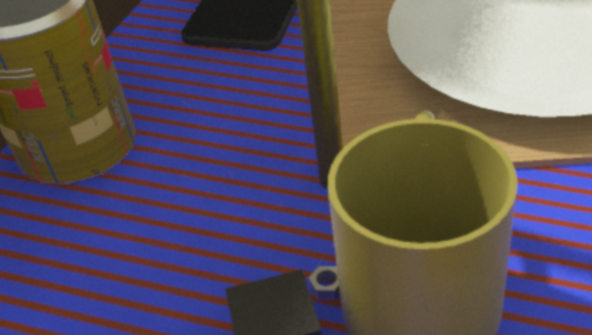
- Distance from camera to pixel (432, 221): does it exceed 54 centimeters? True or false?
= False
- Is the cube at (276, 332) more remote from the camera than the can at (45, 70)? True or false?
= False
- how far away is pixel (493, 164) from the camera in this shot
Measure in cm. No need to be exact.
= 35
